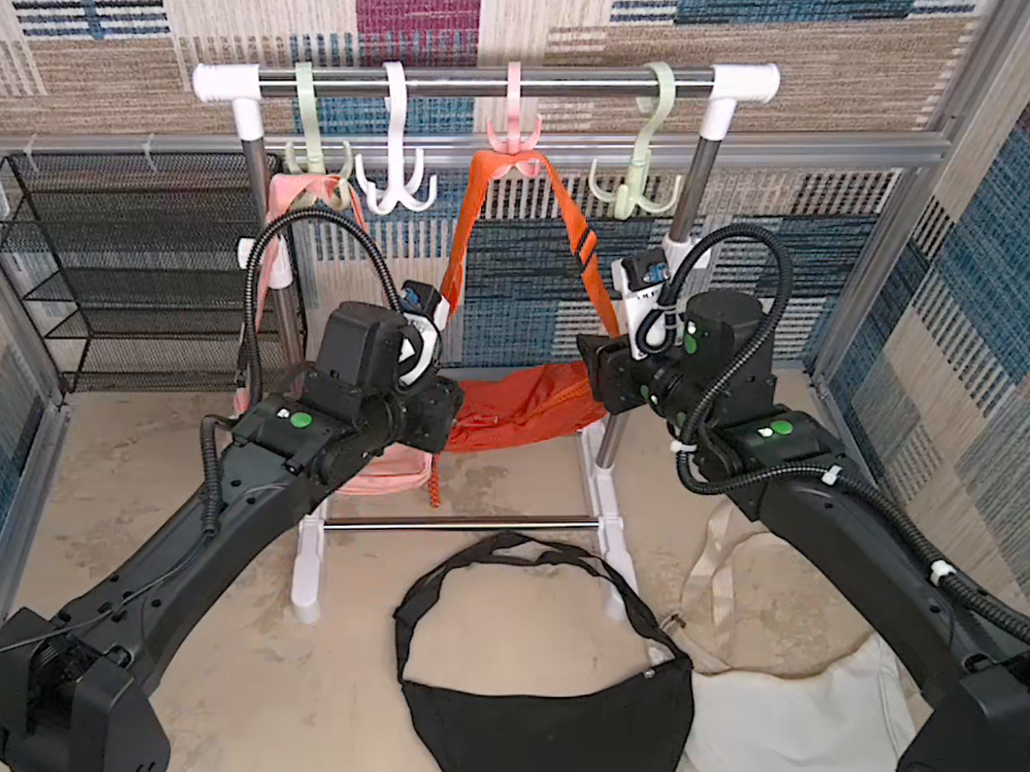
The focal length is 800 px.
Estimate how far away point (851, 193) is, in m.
1.037
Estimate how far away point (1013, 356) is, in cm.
87.5
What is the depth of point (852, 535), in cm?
52.8
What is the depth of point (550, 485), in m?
1.088
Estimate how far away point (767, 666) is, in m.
0.924
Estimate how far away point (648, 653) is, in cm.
91.8
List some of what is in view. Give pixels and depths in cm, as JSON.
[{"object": "orange crossbody bag", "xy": [491, 406], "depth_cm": 99.5}, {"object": "cream white crossbody bag", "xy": [802, 709], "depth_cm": 86.2}, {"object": "white metal garment rack", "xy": [311, 528], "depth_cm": 100.9}, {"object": "black crossbody bag", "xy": [563, 771], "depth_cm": 82.9}, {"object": "white plastic hook", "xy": [383, 201], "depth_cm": 72.9}, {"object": "pink crossbody bag", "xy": [393, 470], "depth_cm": 93.4}]
